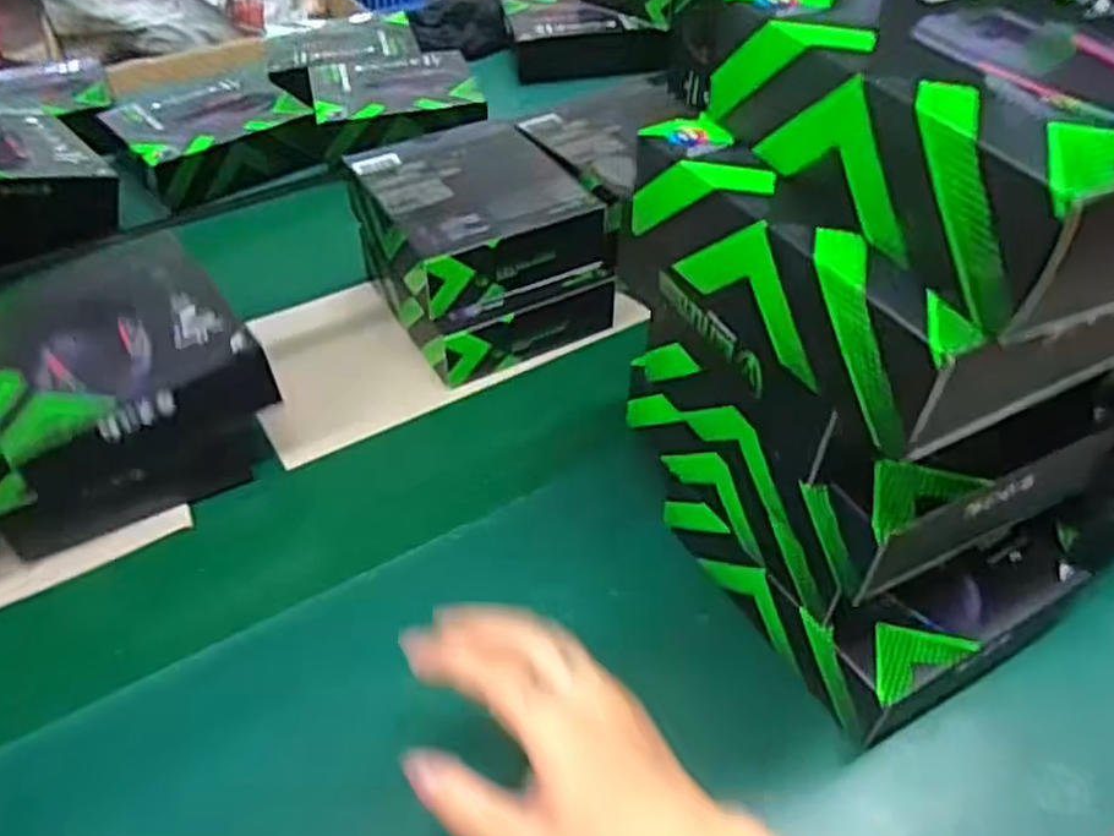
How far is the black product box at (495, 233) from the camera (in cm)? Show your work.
Edges: (371, 269), (605, 205)
True span ≈ 20.4 cm
Span in the image = √((605 − 371)² + (269 − 205)²) = 243 px
Focal length ≈ 820 px
Depth = focal length × true span / span in the image = 820 × 20.4 / 243 = 68.8 cm
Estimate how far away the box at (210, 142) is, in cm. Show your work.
Edges: (131, 164), (309, 105)
True span ≈ 20.6 cm
Span in the image = √((309 − 131)² + (164 − 105)²) = 188 px
Depth = focal length × true span / span in the image = 820 × 20.6 / 188 = 89.9 cm
